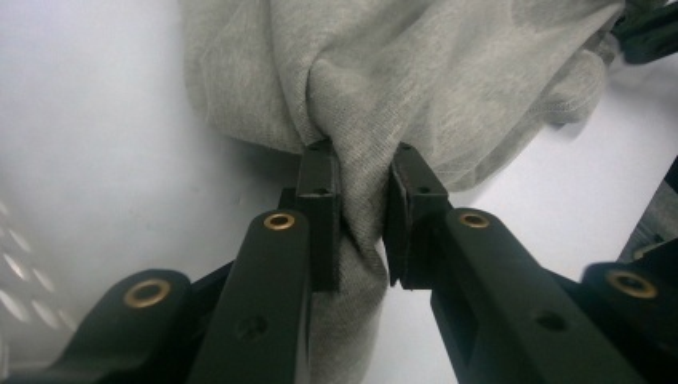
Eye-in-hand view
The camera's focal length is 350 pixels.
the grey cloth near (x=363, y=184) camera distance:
99 mm
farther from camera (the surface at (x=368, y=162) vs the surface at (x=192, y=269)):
The surface at (x=192, y=269)
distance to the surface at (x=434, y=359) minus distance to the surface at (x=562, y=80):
-61 mm
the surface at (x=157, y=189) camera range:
144 mm
